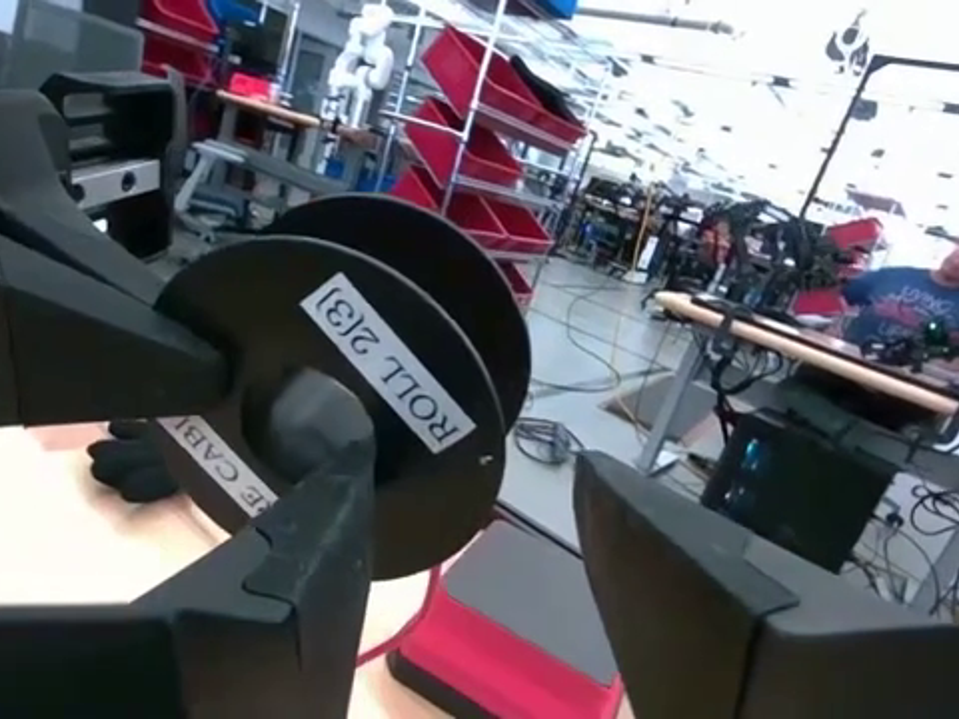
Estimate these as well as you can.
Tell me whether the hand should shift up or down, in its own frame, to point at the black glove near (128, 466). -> Down.
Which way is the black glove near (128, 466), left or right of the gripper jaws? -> Left.
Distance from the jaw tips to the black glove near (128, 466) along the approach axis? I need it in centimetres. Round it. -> 26 cm.
